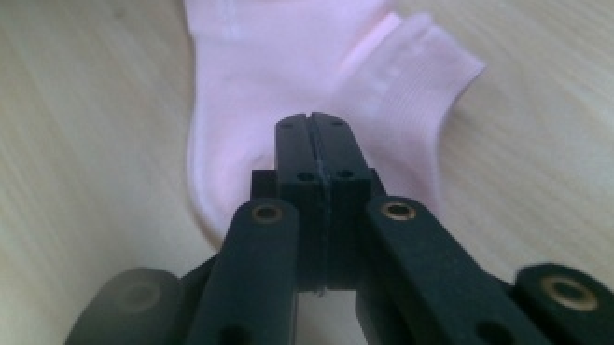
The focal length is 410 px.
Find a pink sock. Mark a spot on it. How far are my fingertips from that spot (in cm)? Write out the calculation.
Where the fingertips would meet: pixel (305, 146), depth: about 11.2 cm
Pink sock: pixel (292, 17), depth: about 16.3 cm
Forward = object depth - fingertip depth = 16.3 - 11.2 = 5.1 cm
Right of the fingertips: about -0.1 cm
Down from the fingertips: about -4.9 cm
Total distance = sqrt(forward^2 + right^2 + down^2) = sqrt(5.1^2 + (-0.1)^2 + (-4.9)^2) = 7.1 cm
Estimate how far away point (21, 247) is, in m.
0.12
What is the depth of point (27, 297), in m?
0.12
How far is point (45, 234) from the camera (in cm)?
12.4
